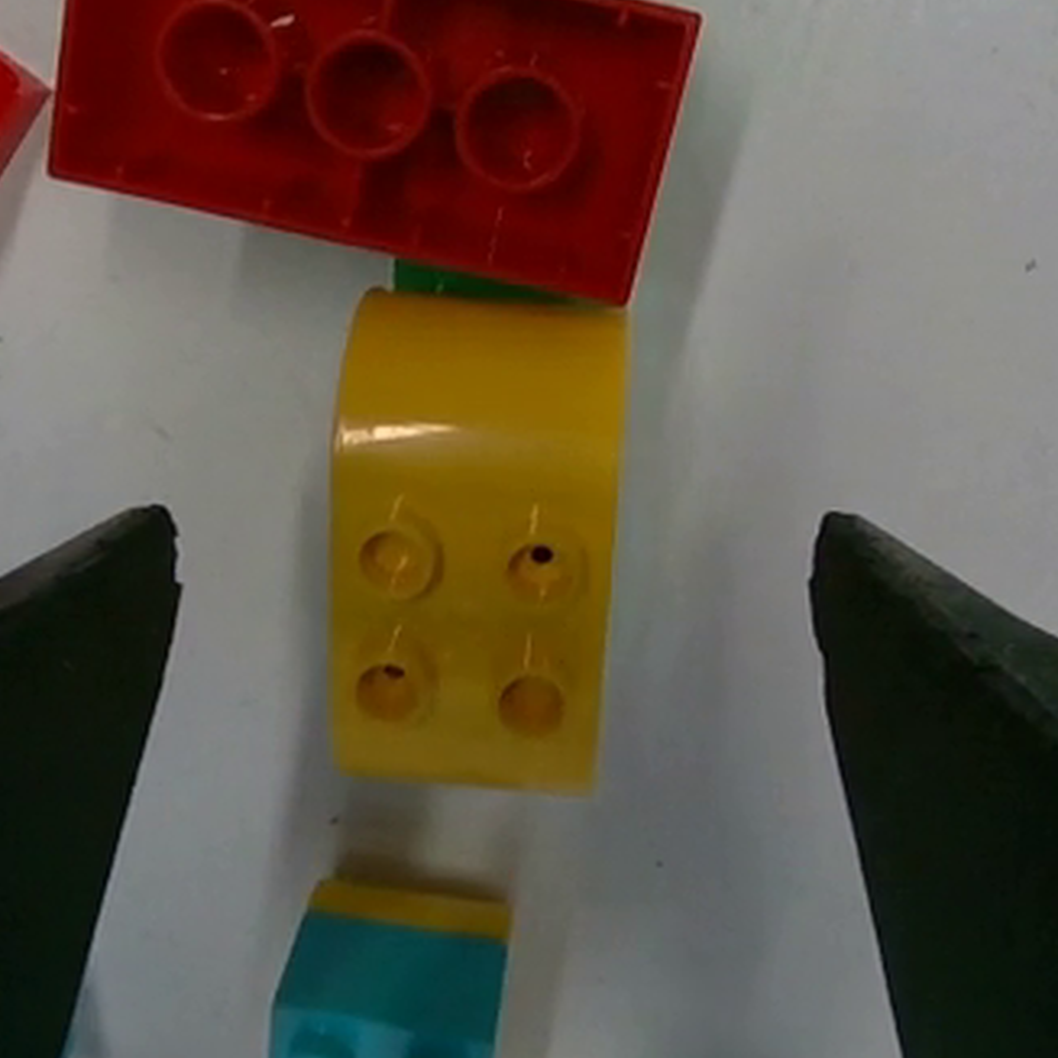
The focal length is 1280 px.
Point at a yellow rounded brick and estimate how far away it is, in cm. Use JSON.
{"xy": [477, 467], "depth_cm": 13.7}
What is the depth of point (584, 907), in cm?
21.1
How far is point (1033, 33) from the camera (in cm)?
16.4
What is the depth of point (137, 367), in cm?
18.7
